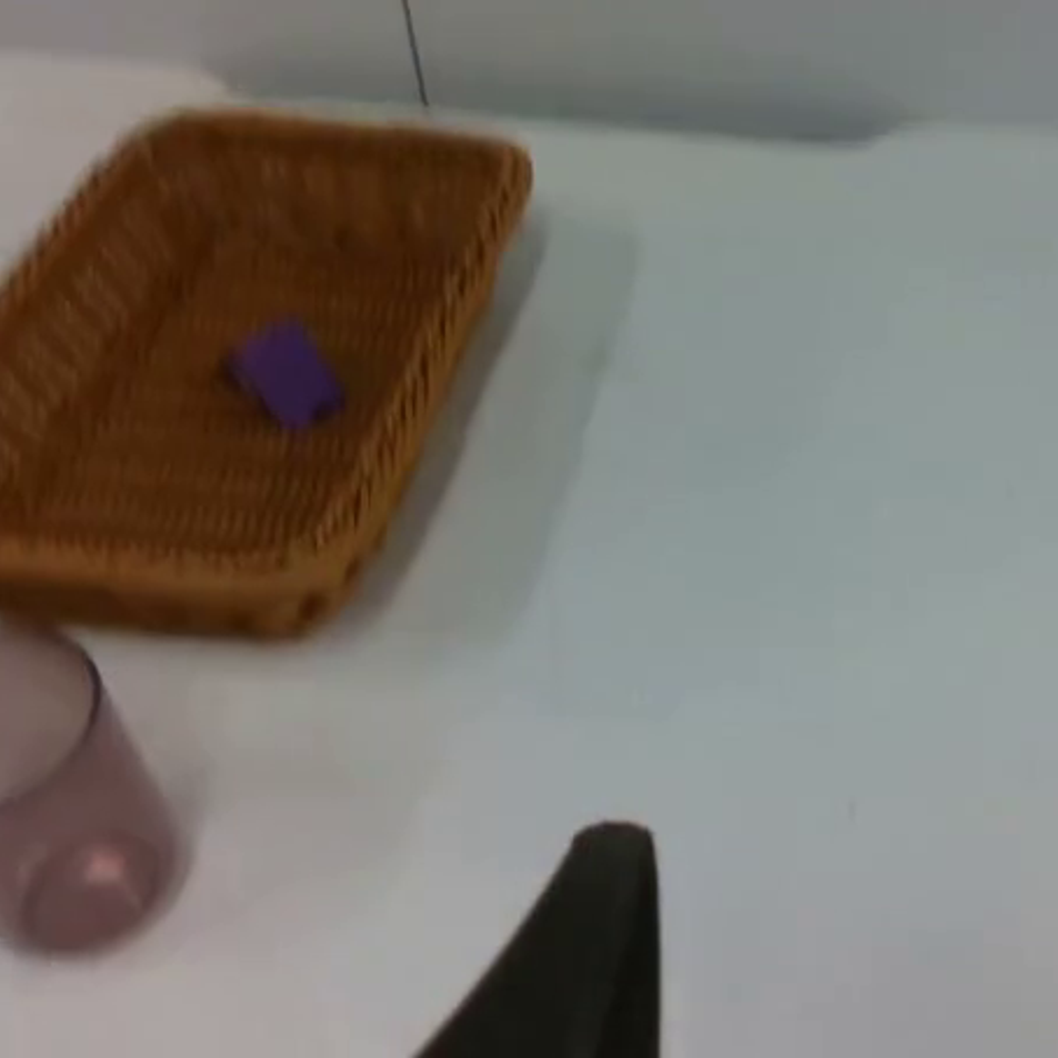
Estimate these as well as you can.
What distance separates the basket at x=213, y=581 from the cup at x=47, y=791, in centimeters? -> Around 11 centimeters.
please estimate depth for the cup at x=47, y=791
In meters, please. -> It's roughly 0.41 meters from the lens.
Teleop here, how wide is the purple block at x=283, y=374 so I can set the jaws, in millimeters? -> Probably around 35 millimeters.
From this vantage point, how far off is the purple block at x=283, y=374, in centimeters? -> I'd estimate 62 centimeters.
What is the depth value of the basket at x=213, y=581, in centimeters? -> Estimated at 50 centimeters.
